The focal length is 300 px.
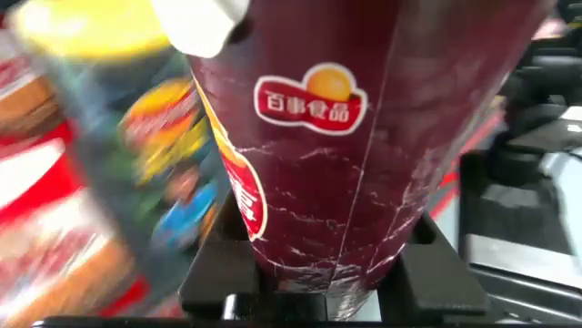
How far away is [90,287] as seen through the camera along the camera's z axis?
0.638ft

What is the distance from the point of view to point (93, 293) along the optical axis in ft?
0.65

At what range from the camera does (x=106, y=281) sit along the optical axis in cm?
20.3
